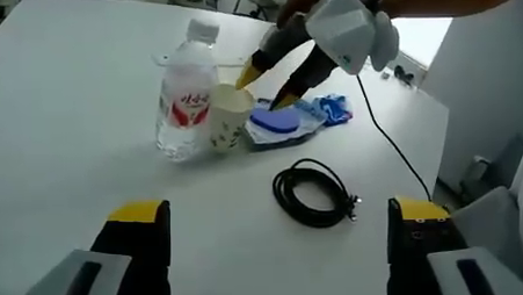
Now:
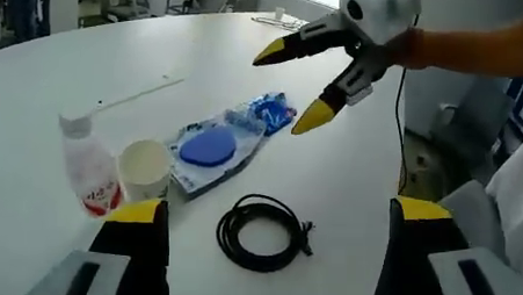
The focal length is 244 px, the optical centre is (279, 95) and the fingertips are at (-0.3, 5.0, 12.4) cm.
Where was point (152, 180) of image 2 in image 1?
[237, 110]
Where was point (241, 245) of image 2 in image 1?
[295, 196]
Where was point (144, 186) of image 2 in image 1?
[228, 112]
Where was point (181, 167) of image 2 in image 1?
[250, 125]
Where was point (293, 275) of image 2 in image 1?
[337, 235]
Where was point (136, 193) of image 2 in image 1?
[216, 120]
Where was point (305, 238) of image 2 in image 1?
[351, 207]
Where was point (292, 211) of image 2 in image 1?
[342, 184]
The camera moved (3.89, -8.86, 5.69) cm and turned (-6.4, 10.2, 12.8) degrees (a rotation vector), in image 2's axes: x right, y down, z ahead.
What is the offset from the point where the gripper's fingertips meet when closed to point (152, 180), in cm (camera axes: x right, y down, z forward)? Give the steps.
In image 1: (237, 110)
Lens distortion: too large to triangulate
Depth by eye ≈ 22.8 cm
Right of the camera ≈ -13.8 cm
Down from the camera ≈ 9.3 cm
Offset = (right, down, depth) - fingertips = (-13.8, 9.3, 22.8) - (-0.3, 5.0, 12.4) = (-13.5, 4.3, 10.4) cm
Between the fingers? no
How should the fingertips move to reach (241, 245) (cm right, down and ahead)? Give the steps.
In image 1: (295, 196)
Lens distortion: too large to triangulate
Depth by eye ≈ 26.4 cm
Right of the camera ≈ -4.7 cm
Down from the camera ≈ 18.9 cm
Offset = (right, down, depth) - fingertips = (-4.7, 18.9, 26.4) - (-0.3, 5.0, 12.4) = (-4.4, 13.9, 14.0) cm
Between the fingers? no
